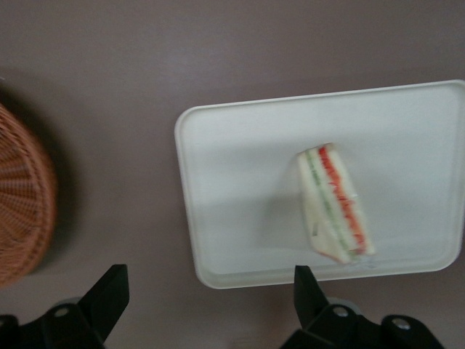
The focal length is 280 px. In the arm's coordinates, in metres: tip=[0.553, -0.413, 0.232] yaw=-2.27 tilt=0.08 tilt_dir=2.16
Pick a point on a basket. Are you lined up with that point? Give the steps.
Basket: at (22, 203)
Going straight down, the gripper lands at: (228, 177)
Error right in the image ≈ -0.280 m
Error up in the image ≈ -0.033 m
Image right, in the arm's axes = (cos(yaw), sin(yaw)) = (cos(-2.27), sin(-2.27)) = (-0.644, -0.765)
Image up, in the arm's axes = (-sin(yaw), cos(yaw)) = (0.765, -0.644)
Move = error right · image right + error up · image up = -0.280 · (-0.644, -0.765) + (-0.033) · (0.765, -0.644) = (0.155, 0.235) m
Target = tip + move = (0.553, -0.413) + (0.155, 0.235) = (0.708, -0.178) m
Length of the move = √(0.155² + 0.235²) = 0.282 m
Lined up (within 0.02 m)? 0.282 ≥ 0.02, so no
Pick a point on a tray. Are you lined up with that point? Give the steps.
Tray: at (240, 189)
Going straight down, the gripper lands at: (228, 177)
Error right in the image ≈ 0.016 m
Error up in the image ≈ -0.018 m
Image right, in the arm's axes = (cos(yaw), sin(yaw)) = (cos(-2.27), sin(-2.27)) = (-0.644, -0.765)
Image up, in the arm's axes = (-sin(yaw), cos(yaw)) = (0.765, -0.644)
Move = error right · image right + error up · image up = 0.016 · (-0.644, -0.765) + (-0.018) · (0.765, -0.644) = (-0.024, -0.001) m
Target = tip + move = (0.553, -0.413) + (-0.024, -0.001) = (0.529, -0.414) m
Length of the move = √((-0.024)² + (-0.001)²) = 0.024 m
Lined up (within 0.02 m)? 0.024 ≥ 0.02, so no
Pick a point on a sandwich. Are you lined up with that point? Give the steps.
Sandwich: at (333, 203)
Going straight down, the gripper lands at: (228, 177)
Error right in the image ≈ 0.125 m
Error up in the image ≈ -0.018 m
Image right, in the arm's axes = (cos(yaw), sin(yaw)) = (cos(-2.27), sin(-2.27)) = (-0.644, -0.765)
Image up, in the arm's axes = (-sin(yaw), cos(yaw)) = (0.765, -0.644)
Move = error right · image right + error up · image up = 0.125 · (-0.644, -0.765) + (-0.018) · (0.765, -0.644) = (-0.094, -0.084) m
Target = tip + move = (0.553, -0.413) + (-0.094, -0.084) = (0.459, -0.497) m
Length of the move = √((-0.094)² + (-0.084)²) = 0.126 m
Lined up (within 0.02 m)? 0.126 ≥ 0.02, so no
